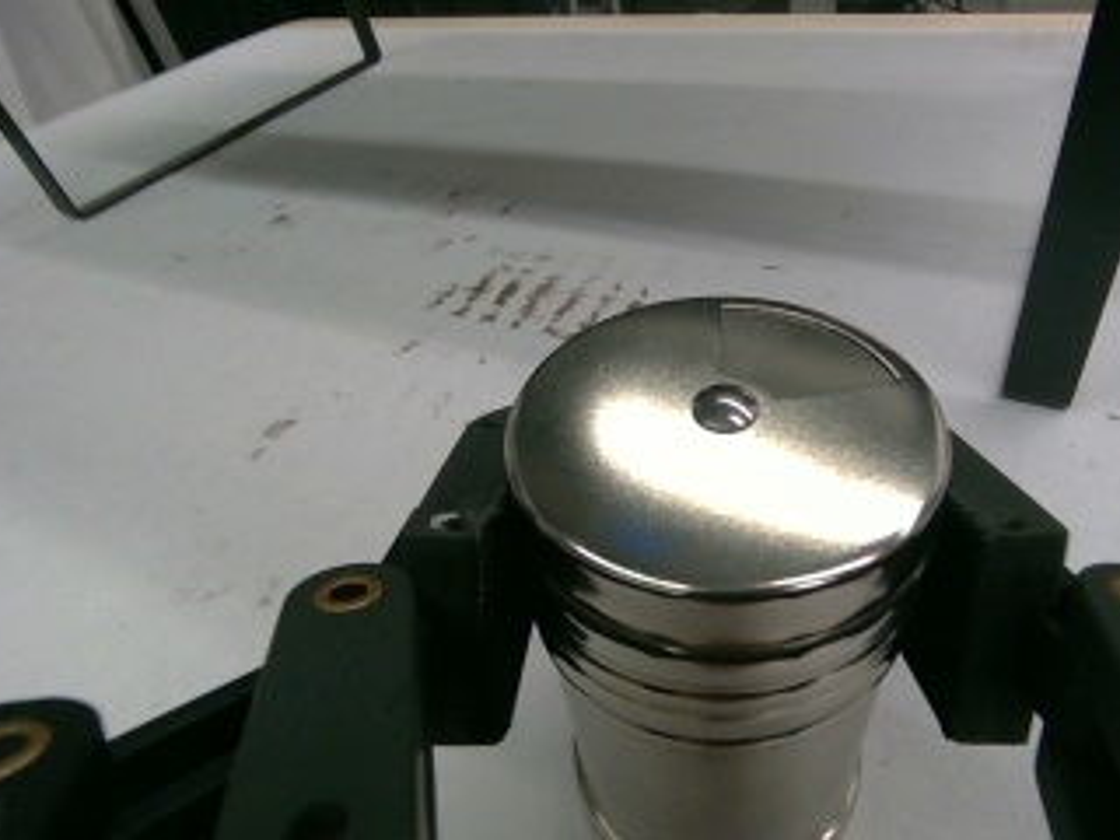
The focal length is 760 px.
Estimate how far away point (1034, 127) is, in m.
0.276
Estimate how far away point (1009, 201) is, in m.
0.242
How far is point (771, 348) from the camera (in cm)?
8.1
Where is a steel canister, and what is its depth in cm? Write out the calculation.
Pixel: (729, 439)
Endpoints: (540, 568), (918, 568)
Span in the image = 918 - 540 = 378 px
Actual span: about 3.3 cm
Distance = focal length * actual span / span in the image = 760 * 3.3 / 378 = 6.6 cm
